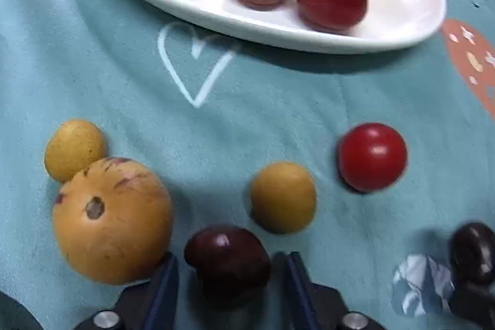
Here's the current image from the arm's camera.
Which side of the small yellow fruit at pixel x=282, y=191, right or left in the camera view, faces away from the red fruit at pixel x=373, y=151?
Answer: left
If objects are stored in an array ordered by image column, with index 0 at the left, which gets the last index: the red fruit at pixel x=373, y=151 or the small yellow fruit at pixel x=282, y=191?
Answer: the red fruit
